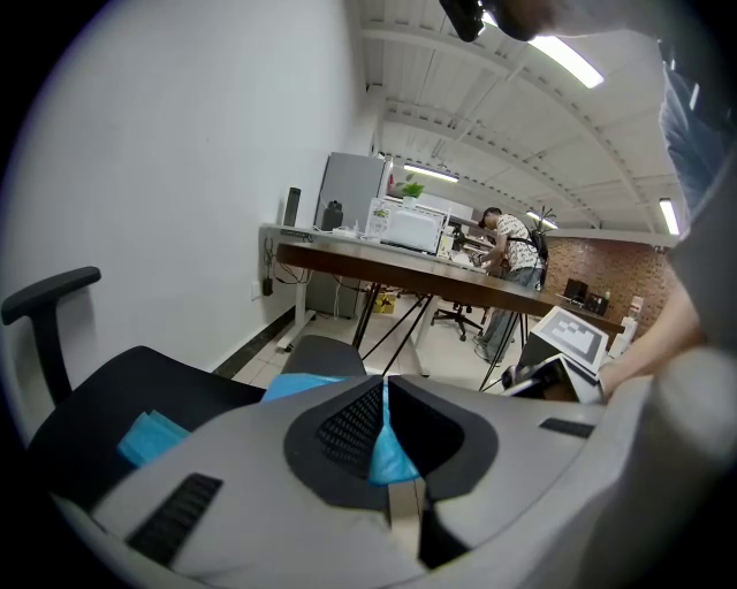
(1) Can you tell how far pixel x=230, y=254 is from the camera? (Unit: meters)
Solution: 0.603m.
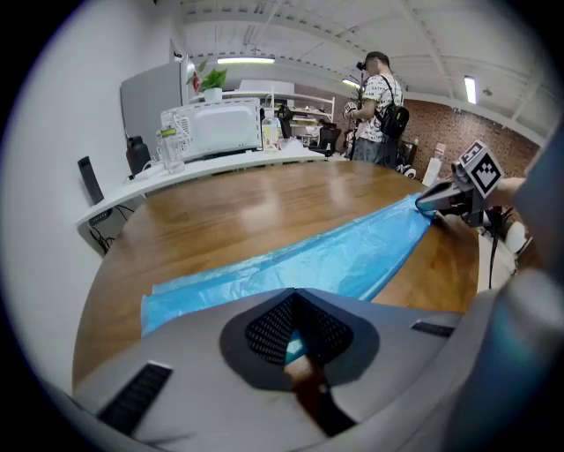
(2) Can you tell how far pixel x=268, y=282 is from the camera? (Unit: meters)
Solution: 0.124m.
